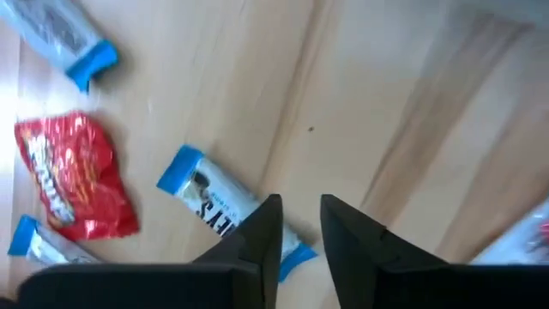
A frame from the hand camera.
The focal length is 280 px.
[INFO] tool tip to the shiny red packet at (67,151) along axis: 57 mm
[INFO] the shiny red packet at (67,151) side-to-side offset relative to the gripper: 134 mm left
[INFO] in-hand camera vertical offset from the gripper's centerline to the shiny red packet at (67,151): 3 mm up
